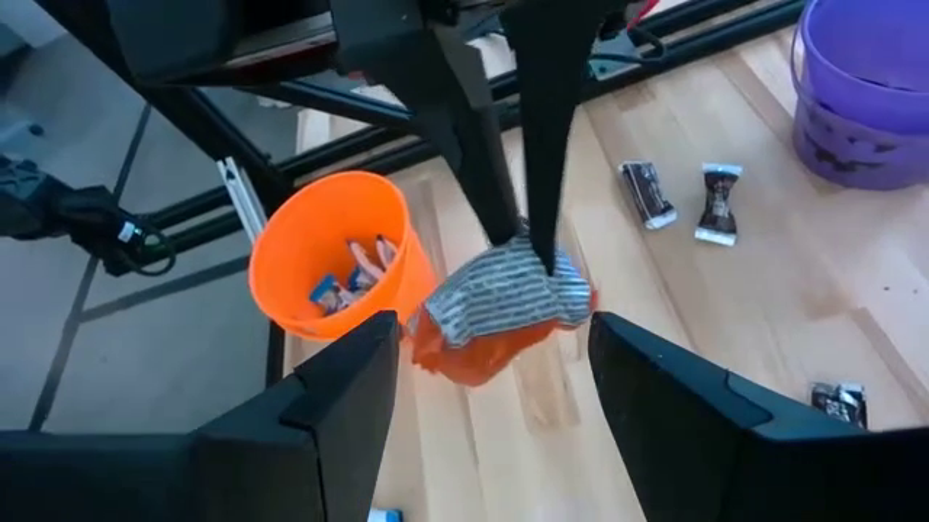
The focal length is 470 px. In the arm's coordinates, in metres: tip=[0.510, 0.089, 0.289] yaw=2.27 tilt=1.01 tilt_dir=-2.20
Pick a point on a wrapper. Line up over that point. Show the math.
Wrapper: at (502, 306)
Where the gripper would land: (525, 363)
Gap right in the picture ≈ -0.003 m
Gap up in the picture ≈ 0.013 m
Picture right, in the arm's axes = (cos(yaw), sin(yaw)) = (cos(2.27), sin(2.27)) = (-0.644, 0.765)
Picture up, in the arm's axes = (-sin(yaw), cos(yaw)) = (-0.765, -0.644)
Move = gap right × picture right + gap up × picture up = -0.003 × (-0.644, 0.765) + 0.013 × (-0.765, -0.644) = (-0.008, -0.011) m
Goal = tip + move = (0.510, 0.089) + (-0.008, -0.011) = (0.502, 0.078) m
Length of the move = √((-0.008)² + (-0.011)²) = 0.014 m
Lined up already (within 0.02 m)? 0.014 < 0.02, so yes
